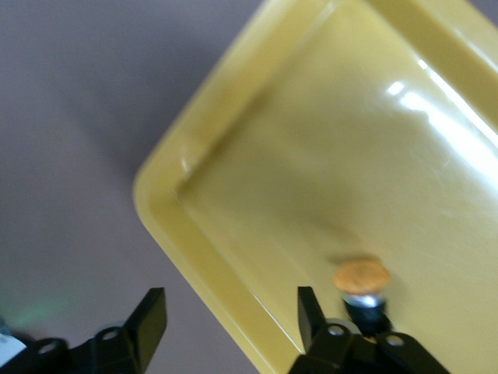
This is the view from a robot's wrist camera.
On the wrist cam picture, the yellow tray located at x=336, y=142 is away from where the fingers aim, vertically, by nine centimetres up.
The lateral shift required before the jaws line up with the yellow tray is seven centimetres right.
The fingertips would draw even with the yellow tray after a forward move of six centimetres.
